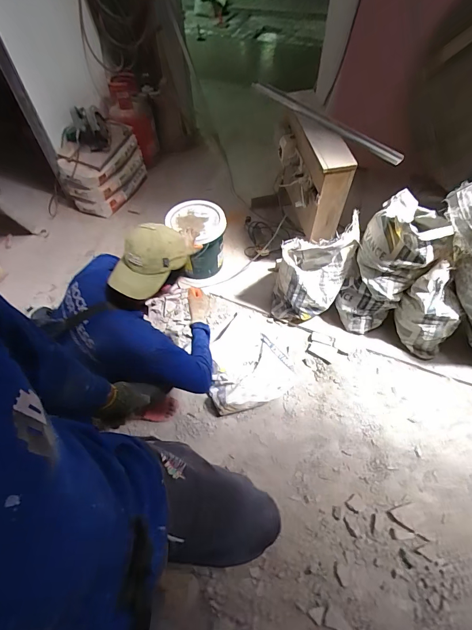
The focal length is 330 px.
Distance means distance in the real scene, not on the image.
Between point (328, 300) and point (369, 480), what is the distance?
2.609 ft

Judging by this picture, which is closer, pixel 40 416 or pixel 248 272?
pixel 40 416

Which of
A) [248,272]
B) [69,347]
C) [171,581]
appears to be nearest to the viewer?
[69,347]

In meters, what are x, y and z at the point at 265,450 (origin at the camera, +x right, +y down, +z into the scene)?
(0.129, 0.590, 1.449)

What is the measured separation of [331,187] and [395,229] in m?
0.421

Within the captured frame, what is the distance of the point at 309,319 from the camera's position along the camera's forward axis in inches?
69.82

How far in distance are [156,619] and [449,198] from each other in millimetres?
1887

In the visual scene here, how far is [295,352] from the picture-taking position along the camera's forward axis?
169.3cm

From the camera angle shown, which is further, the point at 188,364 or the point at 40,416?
the point at 188,364

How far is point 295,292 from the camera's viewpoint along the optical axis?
1.578 meters

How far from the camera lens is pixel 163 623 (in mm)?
1122

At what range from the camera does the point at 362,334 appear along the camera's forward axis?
5.693 feet

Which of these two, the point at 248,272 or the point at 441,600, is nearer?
the point at 441,600

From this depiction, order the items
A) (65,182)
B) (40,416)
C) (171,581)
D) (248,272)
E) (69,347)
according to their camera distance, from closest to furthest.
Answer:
(40,416) → (69,347) → (171,581) → (248,272) → (65,182)

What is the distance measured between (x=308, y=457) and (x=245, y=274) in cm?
105.7

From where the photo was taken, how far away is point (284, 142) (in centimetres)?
180.7

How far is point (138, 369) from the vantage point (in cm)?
110.4

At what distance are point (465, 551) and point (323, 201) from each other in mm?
1533

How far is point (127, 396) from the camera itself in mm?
694

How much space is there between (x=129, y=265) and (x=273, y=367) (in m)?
0.877

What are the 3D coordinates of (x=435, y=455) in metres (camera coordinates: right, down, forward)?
(0.845, 0.596, 1.411)

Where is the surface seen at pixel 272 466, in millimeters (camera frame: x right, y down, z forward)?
(155, 641, 1413)

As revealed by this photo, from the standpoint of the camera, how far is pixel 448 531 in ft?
4.084
